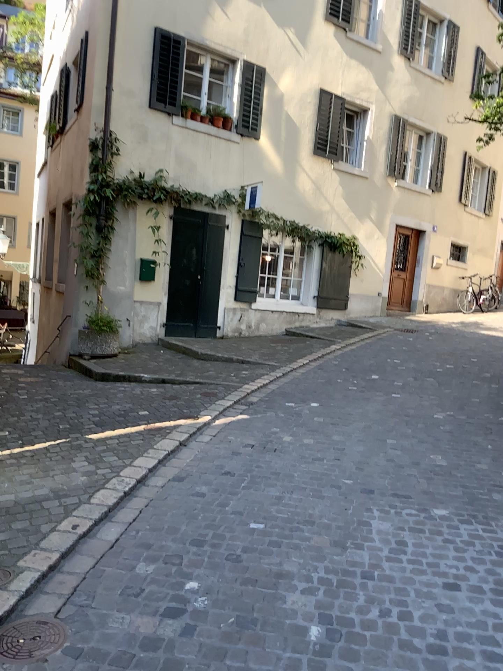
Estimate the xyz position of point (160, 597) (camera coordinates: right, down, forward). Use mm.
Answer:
(-422, 1201, 2516)

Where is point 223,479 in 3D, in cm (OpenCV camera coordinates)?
(-21, 104, 394)

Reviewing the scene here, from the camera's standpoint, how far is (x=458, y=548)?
311 centimetres

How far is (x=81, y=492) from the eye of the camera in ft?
11.6

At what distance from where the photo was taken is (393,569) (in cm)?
285

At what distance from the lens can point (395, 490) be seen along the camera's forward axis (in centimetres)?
389

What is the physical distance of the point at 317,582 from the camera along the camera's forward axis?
106 inches

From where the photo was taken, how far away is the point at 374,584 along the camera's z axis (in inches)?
106

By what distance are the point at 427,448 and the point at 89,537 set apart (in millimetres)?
3030

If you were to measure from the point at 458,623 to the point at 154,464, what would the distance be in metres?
2.39

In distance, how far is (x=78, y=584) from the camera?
102 inches

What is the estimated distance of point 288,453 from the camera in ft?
14.9

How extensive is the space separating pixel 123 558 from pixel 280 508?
3.54 feet

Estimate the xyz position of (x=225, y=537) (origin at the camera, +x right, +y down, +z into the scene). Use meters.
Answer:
(-0.15, 1.14, 3.11)

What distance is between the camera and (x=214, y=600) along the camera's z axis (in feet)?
8.25
